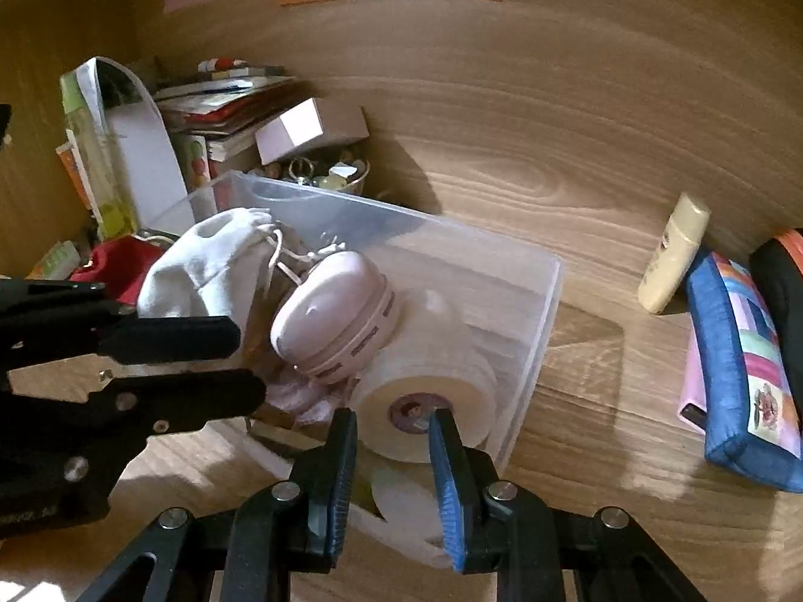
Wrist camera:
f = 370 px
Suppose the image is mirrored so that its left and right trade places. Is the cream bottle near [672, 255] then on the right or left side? left
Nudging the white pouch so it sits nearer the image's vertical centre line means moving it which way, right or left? right
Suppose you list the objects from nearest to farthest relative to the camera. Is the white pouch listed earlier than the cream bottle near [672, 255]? yes
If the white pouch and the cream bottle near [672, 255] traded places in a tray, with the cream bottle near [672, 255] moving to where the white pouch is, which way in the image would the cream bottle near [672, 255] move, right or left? left
